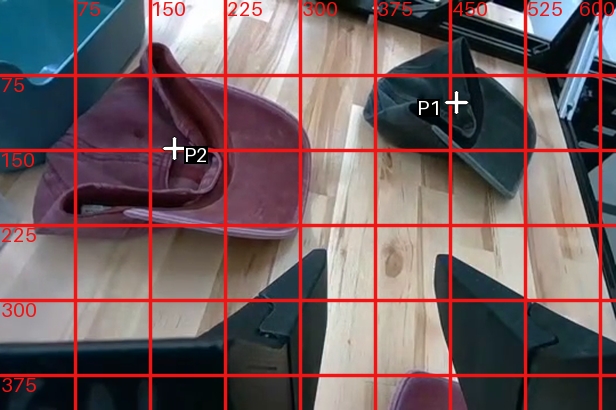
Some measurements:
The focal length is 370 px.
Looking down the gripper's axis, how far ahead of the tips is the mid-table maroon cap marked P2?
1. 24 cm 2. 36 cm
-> 1
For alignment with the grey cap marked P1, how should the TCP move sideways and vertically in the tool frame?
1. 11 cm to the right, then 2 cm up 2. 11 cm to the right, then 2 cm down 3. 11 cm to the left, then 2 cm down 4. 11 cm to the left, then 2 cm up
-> 1
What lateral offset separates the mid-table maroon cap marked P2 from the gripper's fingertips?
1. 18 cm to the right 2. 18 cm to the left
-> 2
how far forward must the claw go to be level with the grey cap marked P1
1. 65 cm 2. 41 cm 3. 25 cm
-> 2
